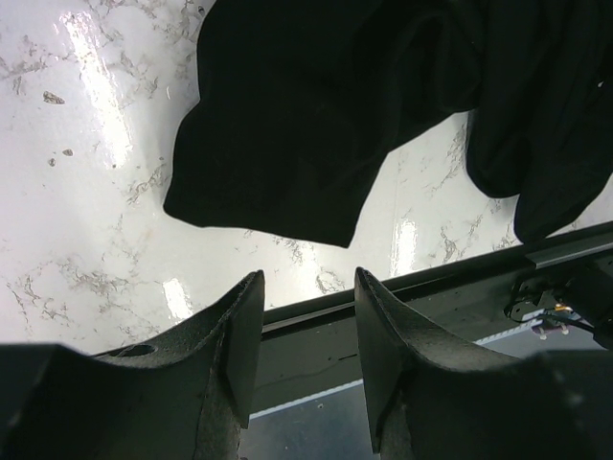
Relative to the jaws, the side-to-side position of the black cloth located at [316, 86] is 0.2 inches to the right.
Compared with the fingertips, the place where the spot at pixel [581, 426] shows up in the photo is lower.
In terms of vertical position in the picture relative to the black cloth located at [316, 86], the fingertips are further down.
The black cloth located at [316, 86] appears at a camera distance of 8.8 inches.
